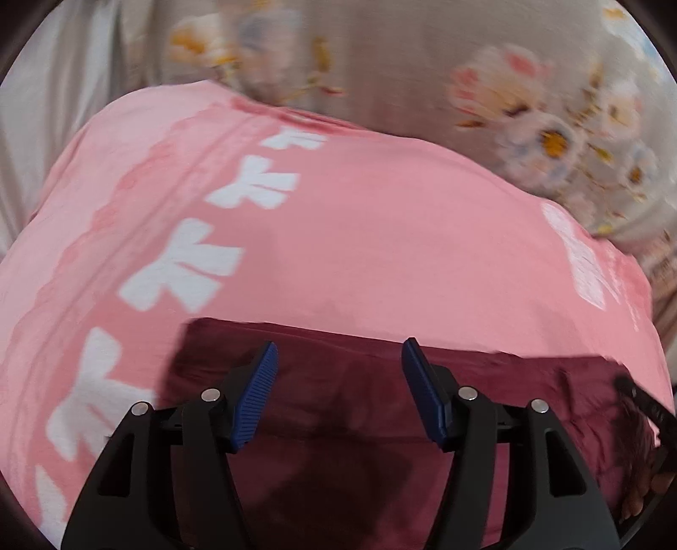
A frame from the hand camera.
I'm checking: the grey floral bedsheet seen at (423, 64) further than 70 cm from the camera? No
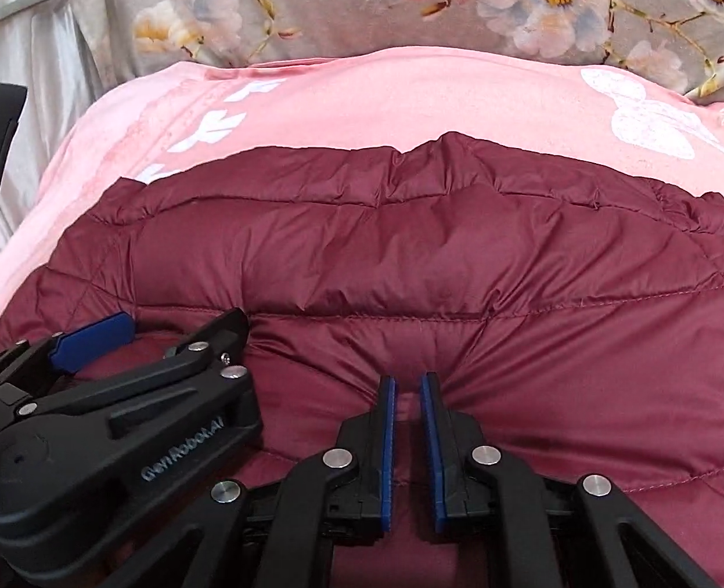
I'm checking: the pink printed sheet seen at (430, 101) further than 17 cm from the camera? Yes
